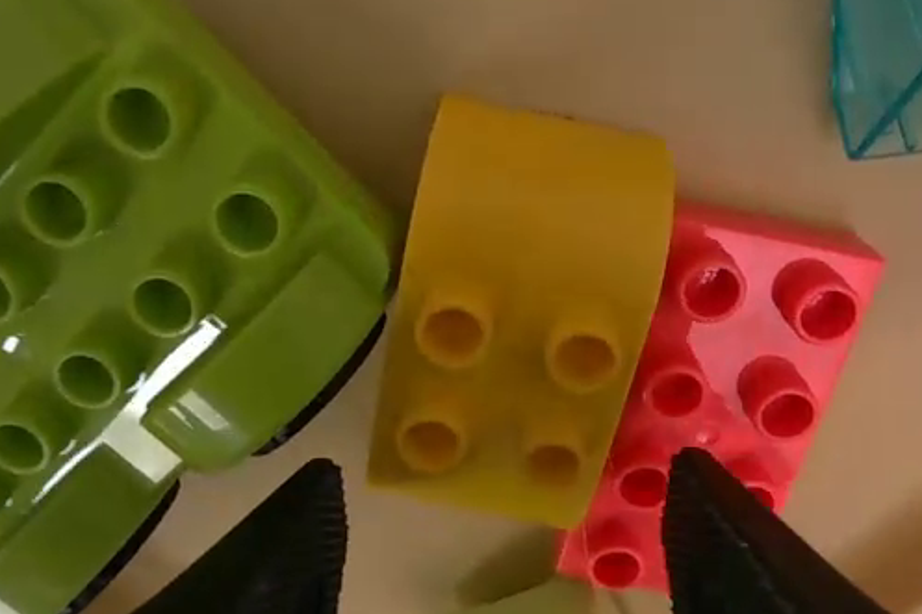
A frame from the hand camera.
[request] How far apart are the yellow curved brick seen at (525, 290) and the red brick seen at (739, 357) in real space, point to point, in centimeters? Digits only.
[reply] 3.5
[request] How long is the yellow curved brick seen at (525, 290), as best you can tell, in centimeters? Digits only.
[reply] 5.6
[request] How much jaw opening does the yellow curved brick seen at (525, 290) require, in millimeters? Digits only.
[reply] 32
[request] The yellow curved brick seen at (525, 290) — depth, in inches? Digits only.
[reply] 3.7
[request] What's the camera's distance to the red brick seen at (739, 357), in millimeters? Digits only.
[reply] 104
